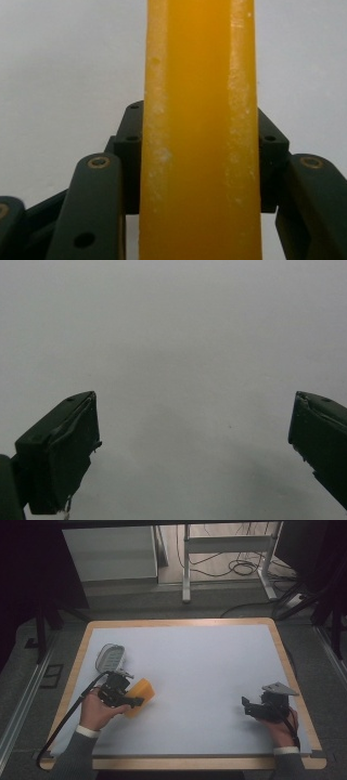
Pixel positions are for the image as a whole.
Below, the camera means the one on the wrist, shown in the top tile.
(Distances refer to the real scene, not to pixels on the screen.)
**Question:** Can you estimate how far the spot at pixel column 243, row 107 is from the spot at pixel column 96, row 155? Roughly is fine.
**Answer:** Approximately 2 inches.

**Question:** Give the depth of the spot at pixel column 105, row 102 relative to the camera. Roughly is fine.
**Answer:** Approximately 6 inches.

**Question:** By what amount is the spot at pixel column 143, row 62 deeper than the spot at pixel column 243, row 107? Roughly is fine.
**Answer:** Approximately 4 inches.

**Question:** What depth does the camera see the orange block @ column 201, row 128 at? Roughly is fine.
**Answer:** Approximately 3 inches.

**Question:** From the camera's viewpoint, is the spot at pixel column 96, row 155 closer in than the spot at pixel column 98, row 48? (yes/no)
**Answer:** Yes.

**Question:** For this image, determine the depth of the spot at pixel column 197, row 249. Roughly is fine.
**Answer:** Approximately 3 inches.

